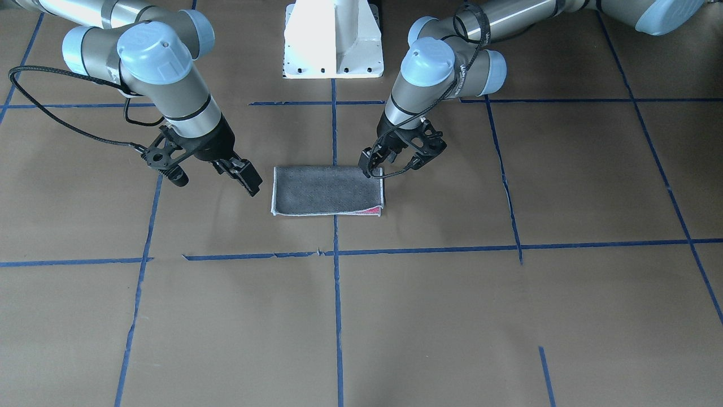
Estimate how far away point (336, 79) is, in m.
1.03
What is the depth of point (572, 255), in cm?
85.4
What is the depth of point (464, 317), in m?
0.79
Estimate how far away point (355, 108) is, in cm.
99.6
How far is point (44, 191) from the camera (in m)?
0.86
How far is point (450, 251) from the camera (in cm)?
84.9
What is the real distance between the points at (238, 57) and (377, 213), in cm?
58.4
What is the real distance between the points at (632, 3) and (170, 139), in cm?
83.9
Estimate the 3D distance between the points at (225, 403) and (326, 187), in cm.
46.8
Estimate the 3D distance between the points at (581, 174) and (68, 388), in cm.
116.1
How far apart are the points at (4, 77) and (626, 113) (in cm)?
160.0
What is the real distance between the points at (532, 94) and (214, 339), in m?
0.96
